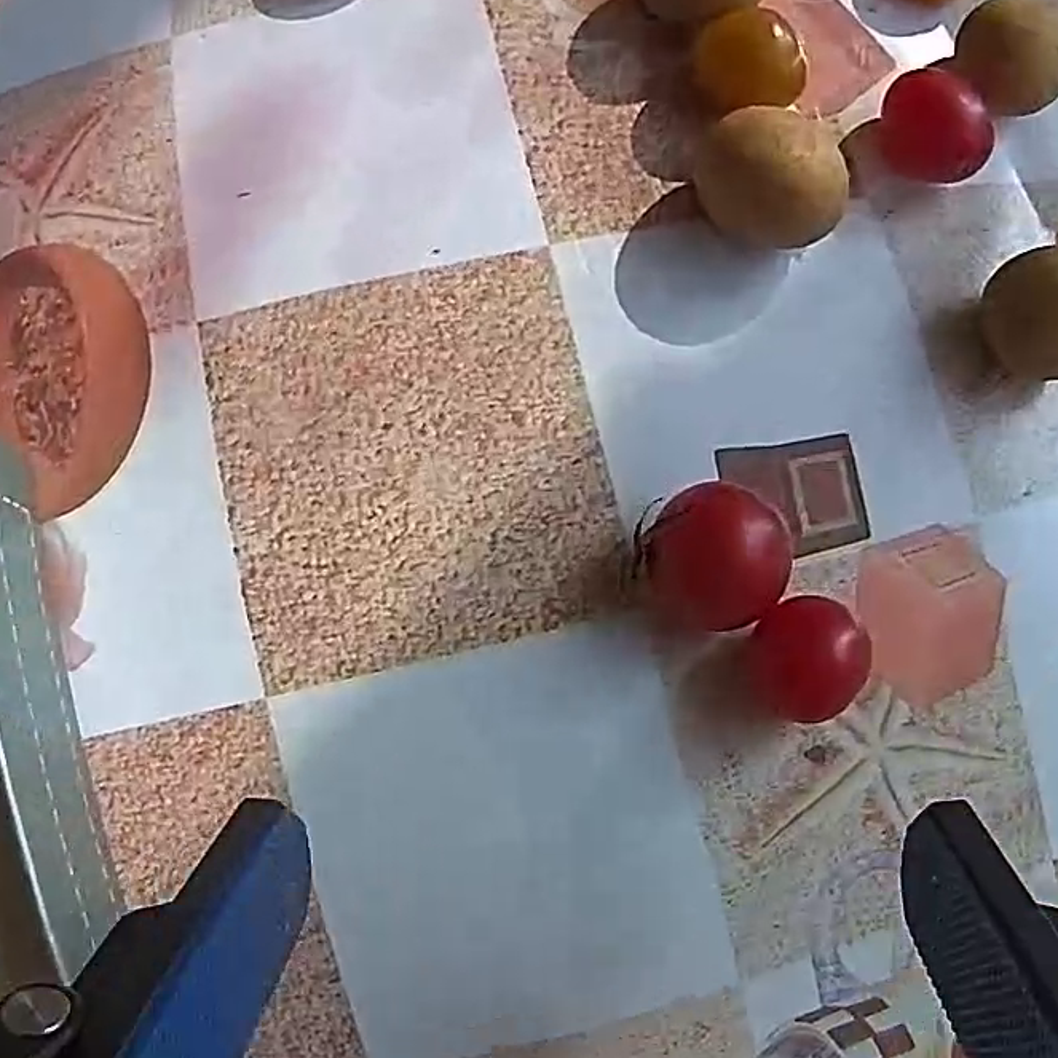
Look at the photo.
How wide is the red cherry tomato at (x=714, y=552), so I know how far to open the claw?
Around 0.9 inches
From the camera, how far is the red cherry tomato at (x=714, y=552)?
Around 5.7 inches
